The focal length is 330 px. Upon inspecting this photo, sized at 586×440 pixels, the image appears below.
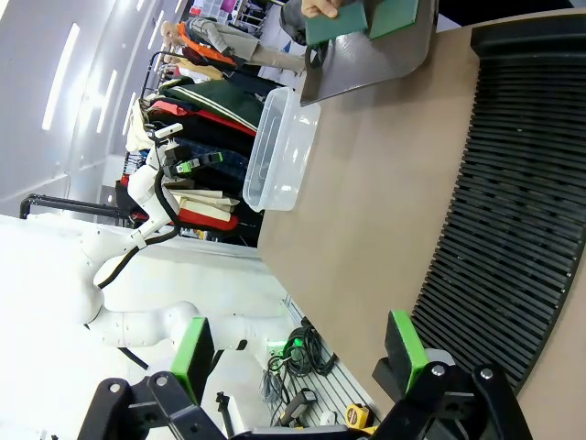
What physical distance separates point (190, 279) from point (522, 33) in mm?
2043

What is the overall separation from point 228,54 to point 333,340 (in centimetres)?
312.4

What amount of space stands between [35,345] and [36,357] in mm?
112

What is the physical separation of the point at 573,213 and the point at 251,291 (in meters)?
2.065

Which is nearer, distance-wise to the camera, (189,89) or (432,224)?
(432,224)

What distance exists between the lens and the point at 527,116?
0.922 ft

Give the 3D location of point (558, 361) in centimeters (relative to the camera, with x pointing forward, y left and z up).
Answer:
(21.1, -24.0, -12.2)

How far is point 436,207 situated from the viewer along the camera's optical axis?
41.8cm

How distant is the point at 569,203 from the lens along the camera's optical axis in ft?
0.746

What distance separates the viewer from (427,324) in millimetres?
375

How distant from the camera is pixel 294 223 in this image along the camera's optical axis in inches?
33.61

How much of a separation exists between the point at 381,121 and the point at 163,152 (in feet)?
1.944

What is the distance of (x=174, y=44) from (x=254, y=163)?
2.918 m

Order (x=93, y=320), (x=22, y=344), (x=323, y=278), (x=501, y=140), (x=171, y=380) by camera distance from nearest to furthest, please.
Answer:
1. (x=171, y=380)
2. (x=501, y=140)
3. (x=323, y=278)
4. (x=93, y=320)
5. (x=22, y=344)

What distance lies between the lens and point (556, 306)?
0.744 feet

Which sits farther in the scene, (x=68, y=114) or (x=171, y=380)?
(x=68, y=114)

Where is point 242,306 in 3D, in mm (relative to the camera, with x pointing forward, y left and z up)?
(2152, 346, -532)

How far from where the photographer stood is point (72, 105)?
3165 mm

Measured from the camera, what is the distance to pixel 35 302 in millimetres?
1613

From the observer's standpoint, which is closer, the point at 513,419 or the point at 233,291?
the point at 513,419

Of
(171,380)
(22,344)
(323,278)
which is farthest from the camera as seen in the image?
(22,344)

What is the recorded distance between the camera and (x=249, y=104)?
184.3 centimetres

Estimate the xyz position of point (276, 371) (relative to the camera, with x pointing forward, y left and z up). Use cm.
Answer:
(95.1, 5.5, -44.5)
